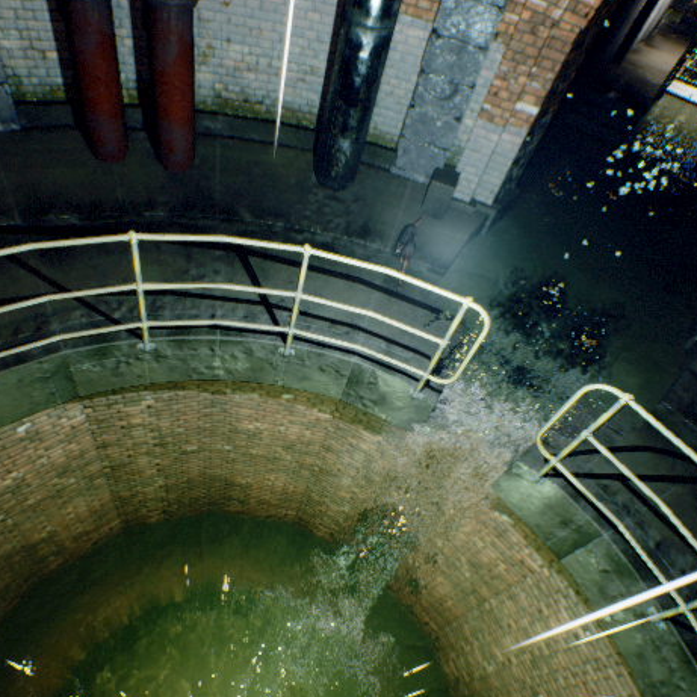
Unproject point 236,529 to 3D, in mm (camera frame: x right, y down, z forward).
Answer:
(-2275, 3679, 9250)

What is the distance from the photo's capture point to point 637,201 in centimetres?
1006

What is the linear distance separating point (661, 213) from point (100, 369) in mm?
10163

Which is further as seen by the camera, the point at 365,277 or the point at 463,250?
the point at 463,250

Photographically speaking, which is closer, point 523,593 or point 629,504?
point 629,504

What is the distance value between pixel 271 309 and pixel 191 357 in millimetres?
1031

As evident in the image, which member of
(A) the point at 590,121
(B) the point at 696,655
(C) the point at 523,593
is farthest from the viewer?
(A) the point at 590,121

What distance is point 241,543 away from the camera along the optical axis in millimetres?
9751

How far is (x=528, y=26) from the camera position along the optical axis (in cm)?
588

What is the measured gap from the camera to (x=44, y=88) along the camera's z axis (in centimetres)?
585

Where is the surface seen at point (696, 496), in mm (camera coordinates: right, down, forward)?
(3432, 1507, 4990)

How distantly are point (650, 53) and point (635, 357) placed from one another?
1129 cm

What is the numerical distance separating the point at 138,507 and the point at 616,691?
6888 mm

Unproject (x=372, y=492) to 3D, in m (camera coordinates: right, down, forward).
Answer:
(0.34, 2.19, 7.13)

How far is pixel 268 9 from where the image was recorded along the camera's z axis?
238 inches

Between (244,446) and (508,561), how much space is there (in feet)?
12.8

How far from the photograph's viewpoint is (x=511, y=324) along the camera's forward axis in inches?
258

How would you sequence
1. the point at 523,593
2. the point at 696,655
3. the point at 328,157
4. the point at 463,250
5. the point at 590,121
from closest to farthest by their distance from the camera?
the point at 696,655
the point at 523,593
the point at 328,157
the point at 463,250
the point at 590,121

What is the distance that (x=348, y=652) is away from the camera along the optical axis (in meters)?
11.2

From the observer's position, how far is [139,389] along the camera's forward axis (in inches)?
219

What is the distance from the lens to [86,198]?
578cm

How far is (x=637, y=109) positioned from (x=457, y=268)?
255 inches

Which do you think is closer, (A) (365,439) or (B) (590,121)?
(A) (365,439)
